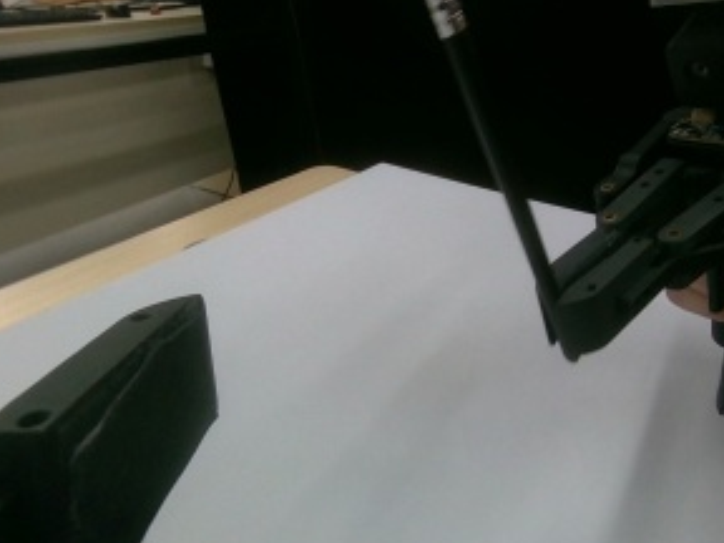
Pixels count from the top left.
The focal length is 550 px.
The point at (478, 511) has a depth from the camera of 0.251 m.
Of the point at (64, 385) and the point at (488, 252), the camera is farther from the point at (488, 252).
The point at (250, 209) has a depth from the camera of 0.620 m.
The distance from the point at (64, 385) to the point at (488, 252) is 0.432 m.
